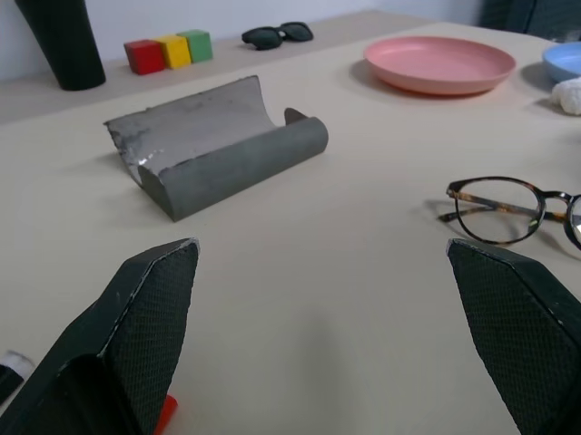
If you measured from the camera, would the spot at (425, 200) or the spot at (339, 285) be closer?
spot at (339, 285)
Quick one: depth of the spot at (292, 322)? Answer in cm. Just the number.
18.3
Tell me the distance between the spot at (73, 68) and the spot at (425, 200). Answer in cm. Just the number.
47.3
From where this photo was taken, how far away is the spot at (173, 248)? Answer in cm. Just the number.
8.6
